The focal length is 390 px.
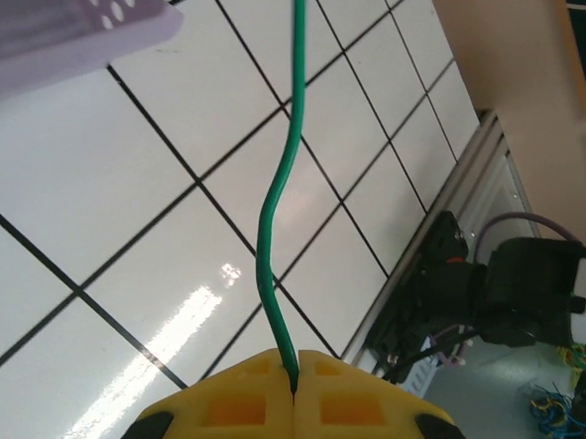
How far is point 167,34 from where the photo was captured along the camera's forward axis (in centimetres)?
16.9

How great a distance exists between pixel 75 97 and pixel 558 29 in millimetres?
535

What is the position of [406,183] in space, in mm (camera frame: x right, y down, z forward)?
(122, -38, 425)

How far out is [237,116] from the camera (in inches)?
11.39

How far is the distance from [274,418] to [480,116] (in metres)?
0.613

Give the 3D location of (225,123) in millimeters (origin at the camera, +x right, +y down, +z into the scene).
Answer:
(-49, -69, 283)

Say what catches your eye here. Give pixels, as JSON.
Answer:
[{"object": "green cable", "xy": [267, 216]}]

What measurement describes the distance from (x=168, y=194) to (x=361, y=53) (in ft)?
0.809

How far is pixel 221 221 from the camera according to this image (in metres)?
0.277

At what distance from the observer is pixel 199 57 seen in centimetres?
27.1

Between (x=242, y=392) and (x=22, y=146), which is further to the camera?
(x=22, y=146)

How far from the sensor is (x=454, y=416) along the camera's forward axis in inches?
18.33

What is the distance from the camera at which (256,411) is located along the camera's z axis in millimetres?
71

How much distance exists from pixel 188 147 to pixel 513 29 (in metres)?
0.463

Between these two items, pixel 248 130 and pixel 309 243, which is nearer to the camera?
pixel 248 130

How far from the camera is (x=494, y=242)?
1.861 feet

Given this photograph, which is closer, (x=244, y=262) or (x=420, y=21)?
(x=244, y=262)

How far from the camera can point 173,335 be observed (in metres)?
0.250
